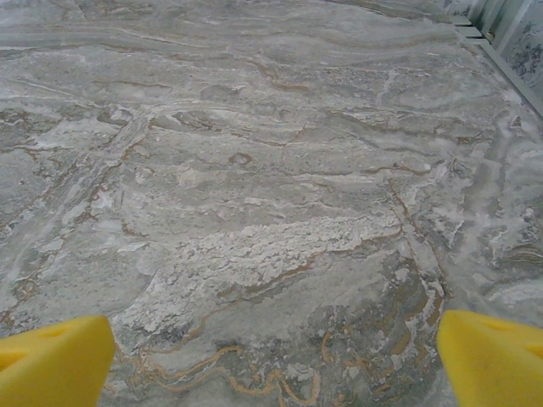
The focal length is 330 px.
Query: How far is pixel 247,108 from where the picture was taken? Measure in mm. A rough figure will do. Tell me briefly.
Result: Roughly 254 millimeters from the viewpoint.
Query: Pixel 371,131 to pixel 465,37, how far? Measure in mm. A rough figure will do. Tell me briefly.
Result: It's about 197 millimeters.
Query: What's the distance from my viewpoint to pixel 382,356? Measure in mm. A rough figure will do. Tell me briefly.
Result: 146 millimeters or so.
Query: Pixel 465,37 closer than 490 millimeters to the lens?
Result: Yes
